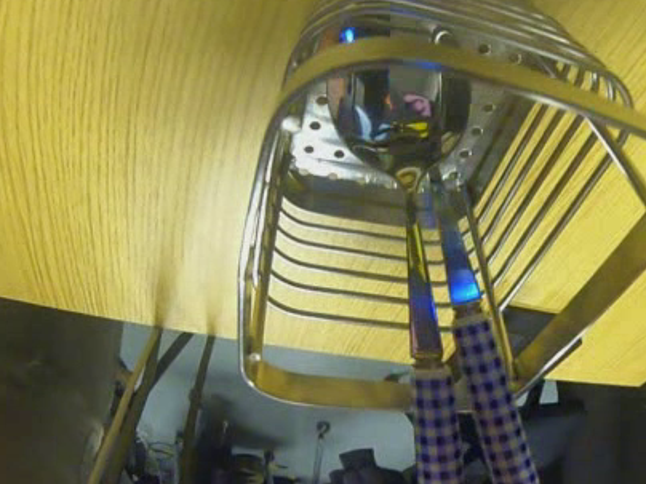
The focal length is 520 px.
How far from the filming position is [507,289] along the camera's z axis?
0.260 m

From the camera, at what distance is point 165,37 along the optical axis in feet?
0.533

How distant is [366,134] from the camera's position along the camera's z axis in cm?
17.7

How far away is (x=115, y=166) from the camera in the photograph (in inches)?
8.04

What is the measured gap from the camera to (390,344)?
0.981 feet

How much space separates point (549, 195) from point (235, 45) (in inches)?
5.65

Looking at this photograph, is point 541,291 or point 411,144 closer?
point 411,144

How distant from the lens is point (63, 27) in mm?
156

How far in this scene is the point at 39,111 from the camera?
0.182 m

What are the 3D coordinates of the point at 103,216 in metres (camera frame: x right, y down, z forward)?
(-0.100, -0.016, 0.224)

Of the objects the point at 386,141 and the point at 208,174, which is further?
the point at 208,174

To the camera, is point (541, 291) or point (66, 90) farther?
point (541, 291)

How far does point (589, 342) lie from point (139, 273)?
0.264m

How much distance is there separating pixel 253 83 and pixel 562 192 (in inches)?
5.33

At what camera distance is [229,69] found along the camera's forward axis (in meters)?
0.172

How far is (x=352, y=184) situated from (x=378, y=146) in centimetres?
3.1

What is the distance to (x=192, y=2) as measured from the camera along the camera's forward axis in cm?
15.3

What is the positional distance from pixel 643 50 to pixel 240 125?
0.484ft

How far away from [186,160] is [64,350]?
1.044ft

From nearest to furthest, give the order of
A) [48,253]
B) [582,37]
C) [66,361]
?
[582,37], [48,253], [66,361]

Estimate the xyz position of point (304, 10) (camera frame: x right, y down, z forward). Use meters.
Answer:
(-0.010, -0.086, 0.155)

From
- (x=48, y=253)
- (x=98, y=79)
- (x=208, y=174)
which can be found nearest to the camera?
(x=98, y=79)

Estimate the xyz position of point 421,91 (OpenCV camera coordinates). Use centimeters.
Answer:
(3.0, -5.7, 16.5)
